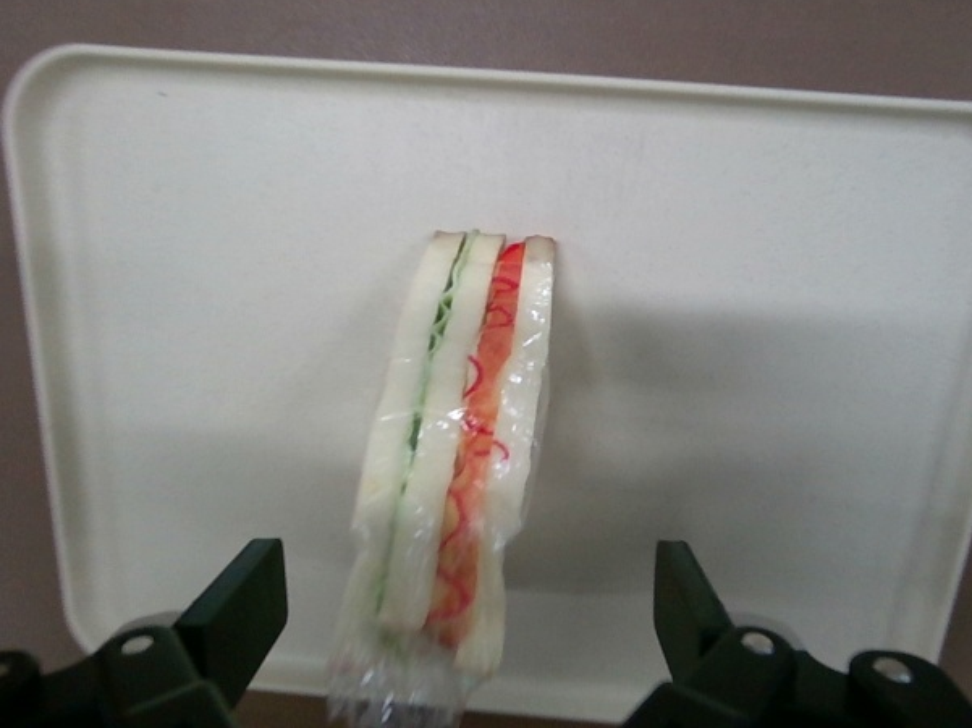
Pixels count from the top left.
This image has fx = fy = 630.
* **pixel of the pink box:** Not in frame.
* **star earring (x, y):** Star earring not found.
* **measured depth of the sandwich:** 6.5 inches.
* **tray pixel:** [777, 275]
